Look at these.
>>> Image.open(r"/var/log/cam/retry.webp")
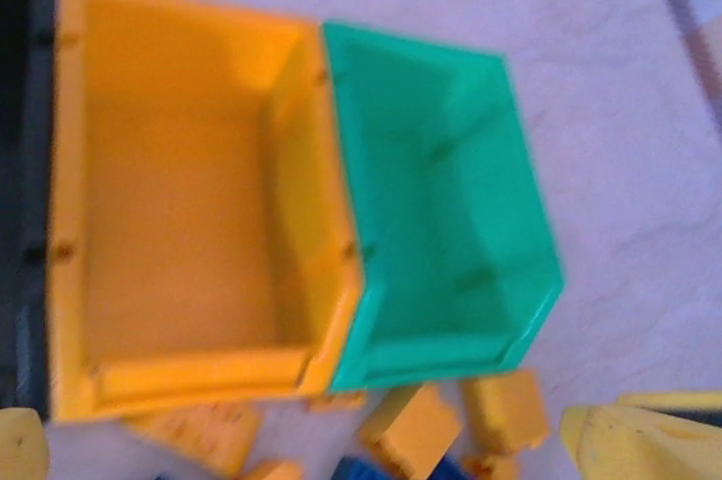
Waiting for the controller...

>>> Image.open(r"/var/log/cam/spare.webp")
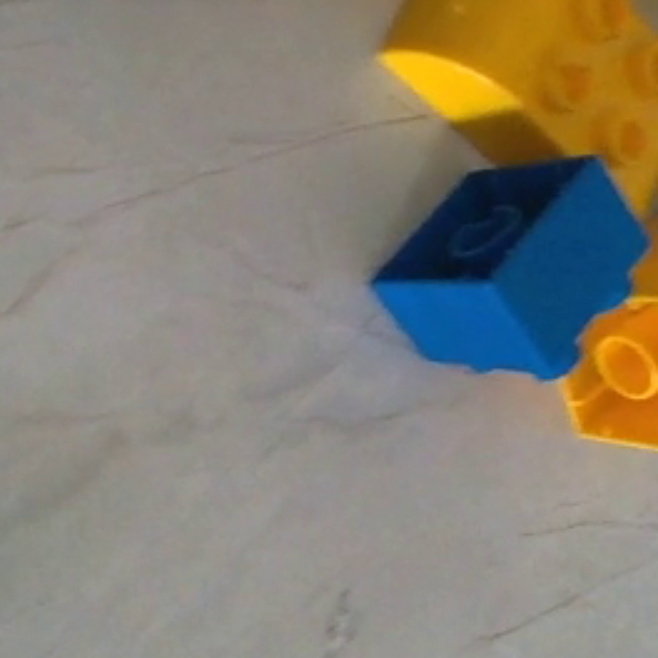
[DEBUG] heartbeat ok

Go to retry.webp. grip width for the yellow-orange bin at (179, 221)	120 millimetres
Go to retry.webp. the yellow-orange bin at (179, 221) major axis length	180 millimetres
